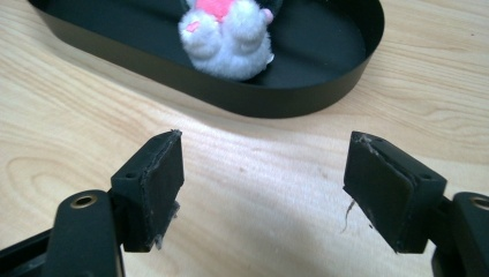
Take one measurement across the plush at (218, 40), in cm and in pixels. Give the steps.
Real size ~ 5.6 cm
Opposite edges: (180, 40), (270, 40)
Apparent size = 270 - 180 = 90 px
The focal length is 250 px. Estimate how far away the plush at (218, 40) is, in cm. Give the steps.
Depth = focal length * real size / apparent size = 250 * 5.6 / 90 = 15.6 cm
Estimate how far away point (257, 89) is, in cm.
14.0
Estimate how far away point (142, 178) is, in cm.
6.7
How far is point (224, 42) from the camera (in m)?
0.145
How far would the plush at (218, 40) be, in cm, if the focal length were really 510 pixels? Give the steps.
Depth = focal length * real size / apparent size = 510 * 5.6 / 90 = 31.7 cm
